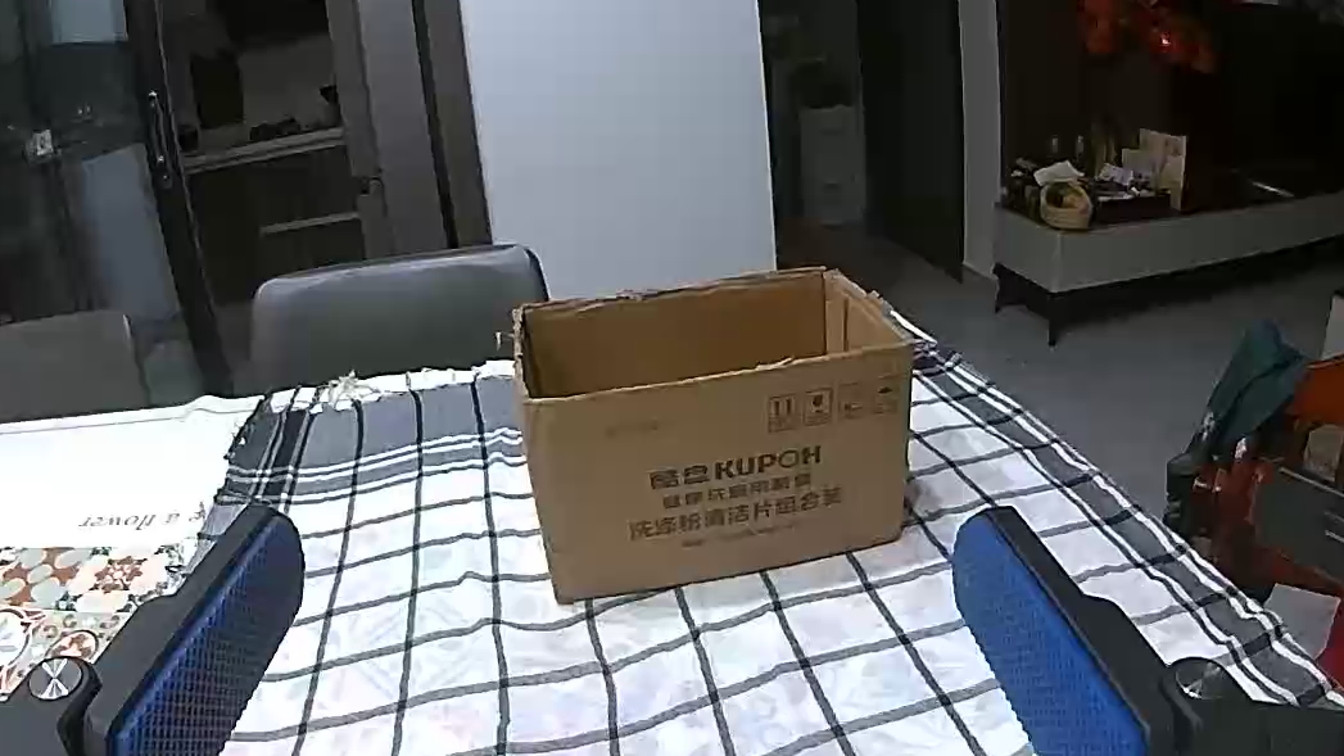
Side to side, the width of the brown cardboard box @ (704,433) is about 0.228 m.
The z-distance from the camera to the brown cardboard box @ (704,433) is 0.444 m.
